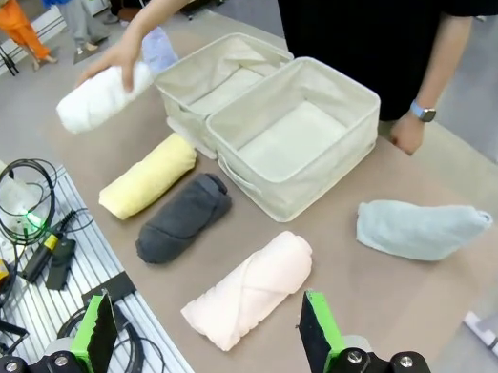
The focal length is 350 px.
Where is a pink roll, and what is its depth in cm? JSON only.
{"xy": [249, 288], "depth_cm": 51.4}
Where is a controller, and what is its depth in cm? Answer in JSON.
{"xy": [60, 264], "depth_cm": 89.3}
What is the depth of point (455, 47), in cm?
51.5
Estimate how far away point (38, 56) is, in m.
3.168
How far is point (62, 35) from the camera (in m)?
3.630
